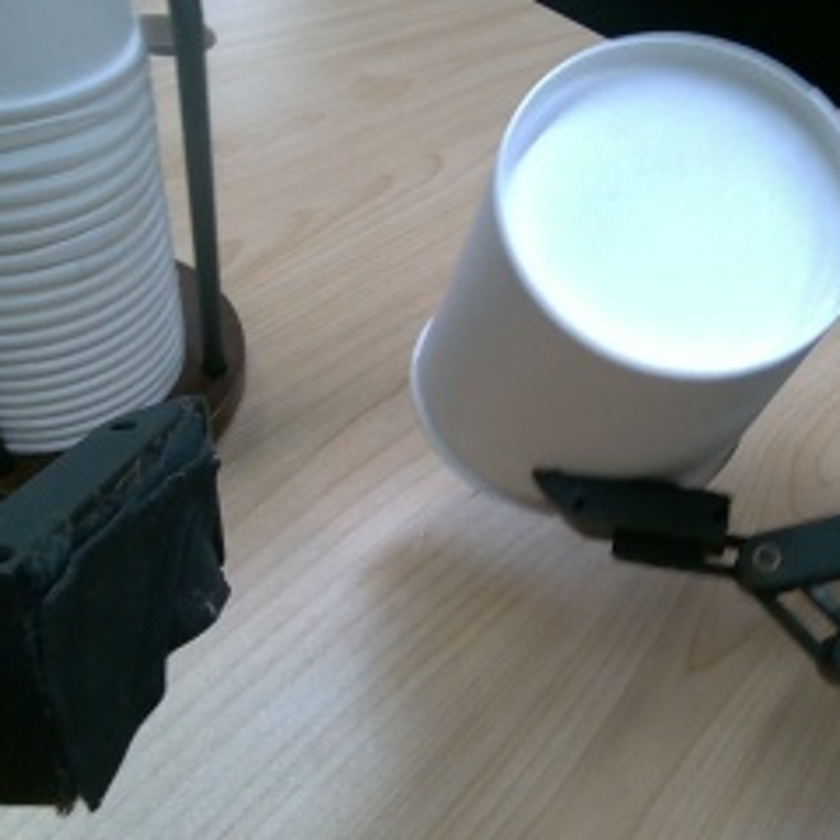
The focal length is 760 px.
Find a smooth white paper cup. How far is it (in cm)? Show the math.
Position in the image: (666, 253)
Edge pixels: (480, 212), (806, 350)
Span in the image = sqrt((806 - 480)**2 + (350 - 212)**2) = 354 px
Actual span ~ 5.3 cm
Distance from the camera = focal length * actual span / span in the image = 760 * 5.3 / 354 = 11.4 cm
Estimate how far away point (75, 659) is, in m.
0.07
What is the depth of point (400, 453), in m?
0.24
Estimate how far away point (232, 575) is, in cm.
20.5
